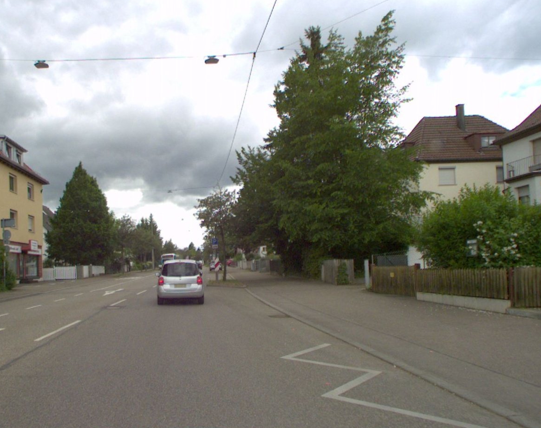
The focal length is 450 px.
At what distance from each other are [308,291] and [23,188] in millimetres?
26697

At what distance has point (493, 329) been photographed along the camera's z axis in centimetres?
944

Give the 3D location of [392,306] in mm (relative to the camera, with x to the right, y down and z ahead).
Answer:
(3272, 2618, 13688)

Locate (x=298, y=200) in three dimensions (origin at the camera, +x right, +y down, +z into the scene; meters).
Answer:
(1.26, -0.70, 25.60)

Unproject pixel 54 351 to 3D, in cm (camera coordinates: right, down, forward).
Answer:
(-376, 235, 710)

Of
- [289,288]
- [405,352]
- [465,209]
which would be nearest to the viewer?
[405,352]

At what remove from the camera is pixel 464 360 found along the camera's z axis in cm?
692

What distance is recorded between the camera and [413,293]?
51.6ft

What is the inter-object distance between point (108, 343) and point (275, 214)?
759 inches

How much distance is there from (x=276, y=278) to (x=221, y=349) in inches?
892

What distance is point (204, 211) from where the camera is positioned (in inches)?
1062

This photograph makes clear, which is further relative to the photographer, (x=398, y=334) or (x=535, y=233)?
(x=535, y=233)

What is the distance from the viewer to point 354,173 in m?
23.4

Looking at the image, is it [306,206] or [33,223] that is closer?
[306,206]

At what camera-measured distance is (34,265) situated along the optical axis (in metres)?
36.8

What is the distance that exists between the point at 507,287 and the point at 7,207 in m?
31.2

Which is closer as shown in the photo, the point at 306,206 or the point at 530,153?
the point at 306,206

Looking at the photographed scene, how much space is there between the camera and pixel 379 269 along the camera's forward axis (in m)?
18.0

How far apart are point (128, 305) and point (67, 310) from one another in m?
2.09

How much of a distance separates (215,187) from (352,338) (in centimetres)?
2006

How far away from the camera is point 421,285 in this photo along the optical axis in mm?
15203

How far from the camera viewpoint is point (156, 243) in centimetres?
7295

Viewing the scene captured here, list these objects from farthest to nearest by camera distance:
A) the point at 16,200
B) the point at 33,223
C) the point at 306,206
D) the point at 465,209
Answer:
the point at 33,223, the point at 16,200, the point at 306,206, the point at 465,209
